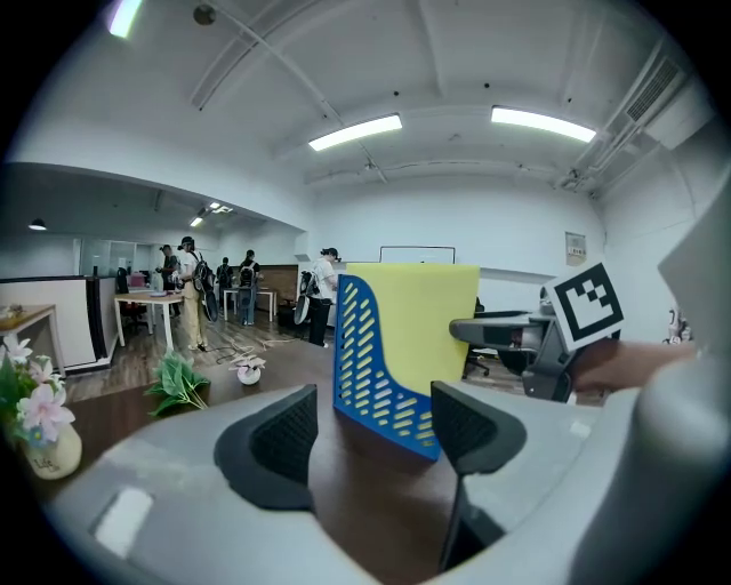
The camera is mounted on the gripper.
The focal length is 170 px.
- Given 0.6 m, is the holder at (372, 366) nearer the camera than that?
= yes
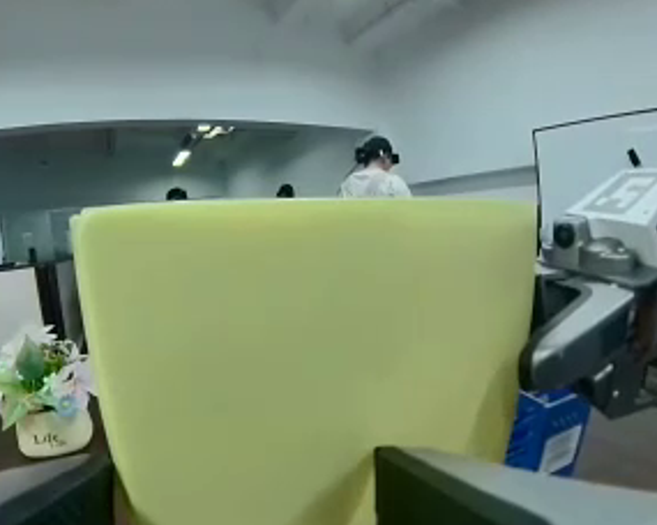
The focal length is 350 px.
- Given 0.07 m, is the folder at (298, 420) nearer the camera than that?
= no
